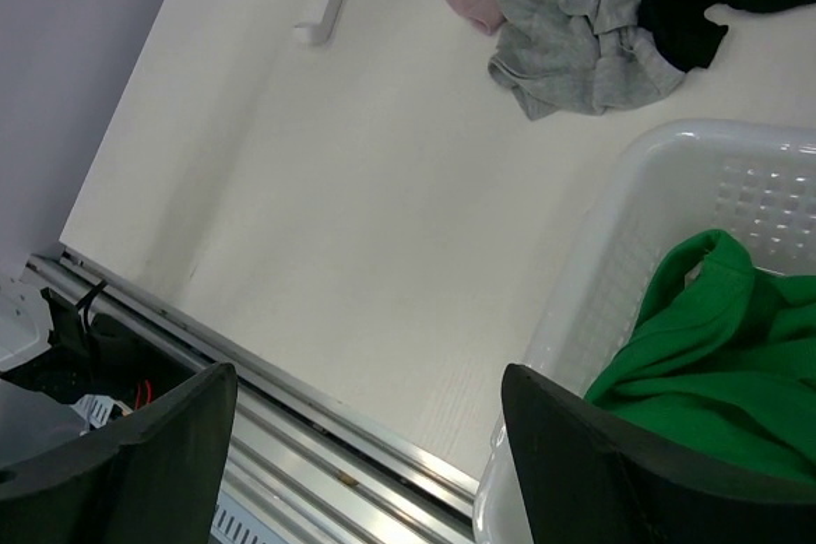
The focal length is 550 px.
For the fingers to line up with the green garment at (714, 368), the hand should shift 19.4 cm to the right.
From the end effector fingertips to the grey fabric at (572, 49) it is 37.2 cm.
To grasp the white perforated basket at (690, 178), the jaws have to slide right.
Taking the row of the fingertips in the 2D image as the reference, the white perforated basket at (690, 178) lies above it.
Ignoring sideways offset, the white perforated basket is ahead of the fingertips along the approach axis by 16.6 cm.
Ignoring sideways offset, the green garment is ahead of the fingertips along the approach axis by 8.7 cm.
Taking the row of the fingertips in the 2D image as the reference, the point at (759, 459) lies below it.
